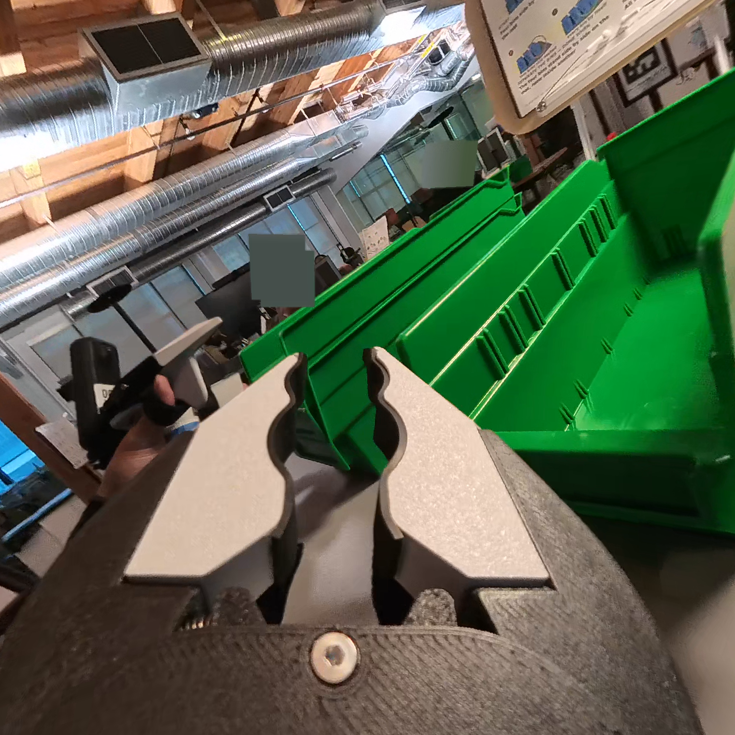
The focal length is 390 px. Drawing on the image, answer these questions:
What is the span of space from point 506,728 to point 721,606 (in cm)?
12.0

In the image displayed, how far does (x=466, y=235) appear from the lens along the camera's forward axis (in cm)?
34.3

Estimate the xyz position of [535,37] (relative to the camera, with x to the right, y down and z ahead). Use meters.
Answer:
(0.222, -0.444, 0.585)

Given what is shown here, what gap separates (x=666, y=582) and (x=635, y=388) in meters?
0.117

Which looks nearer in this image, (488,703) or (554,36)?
(488,703)

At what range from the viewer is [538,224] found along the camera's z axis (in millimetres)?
249

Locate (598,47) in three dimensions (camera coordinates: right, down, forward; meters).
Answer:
(0.283, -0.397, 0.545)

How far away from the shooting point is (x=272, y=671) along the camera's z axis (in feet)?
0.150

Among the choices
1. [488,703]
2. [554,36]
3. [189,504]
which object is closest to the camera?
[488,703]

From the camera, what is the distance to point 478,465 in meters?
0.087

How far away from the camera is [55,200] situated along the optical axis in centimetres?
419.0

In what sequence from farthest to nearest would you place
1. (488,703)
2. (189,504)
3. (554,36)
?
(554,36) > (189,504) > (488,703)

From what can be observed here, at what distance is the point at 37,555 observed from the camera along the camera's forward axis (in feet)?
9.426

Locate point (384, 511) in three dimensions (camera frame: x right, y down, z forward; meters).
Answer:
(0.003, 0.028, 0.074)

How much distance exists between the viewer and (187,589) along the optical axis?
0.057 metres

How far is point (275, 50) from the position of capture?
3185 millimetres

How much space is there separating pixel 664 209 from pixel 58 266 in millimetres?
5824

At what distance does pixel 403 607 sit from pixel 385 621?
11 mm

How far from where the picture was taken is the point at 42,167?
354.6 cm

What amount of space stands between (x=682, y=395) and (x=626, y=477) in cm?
10.5

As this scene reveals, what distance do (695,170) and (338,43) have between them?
4421 mm

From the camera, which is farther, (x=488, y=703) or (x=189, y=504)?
(x=189, y=504)
